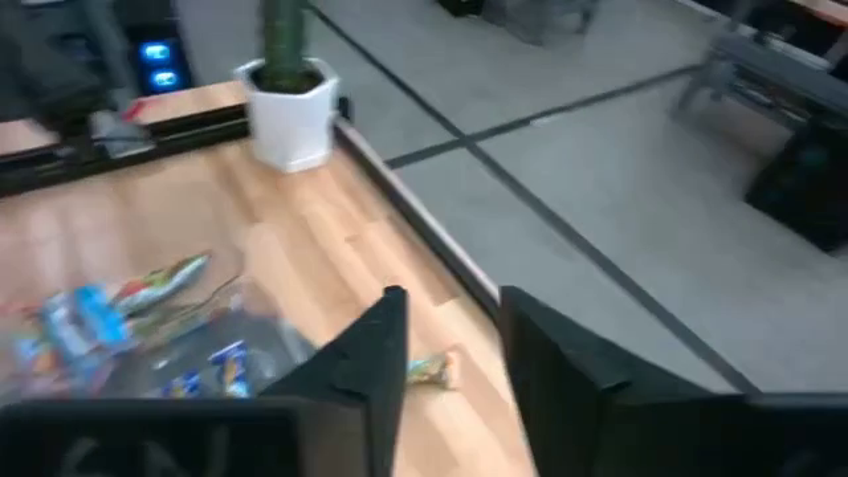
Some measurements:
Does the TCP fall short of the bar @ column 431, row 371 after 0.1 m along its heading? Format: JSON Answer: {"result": true}
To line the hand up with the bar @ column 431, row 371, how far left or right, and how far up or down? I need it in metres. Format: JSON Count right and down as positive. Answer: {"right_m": 0.000, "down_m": 0.262}
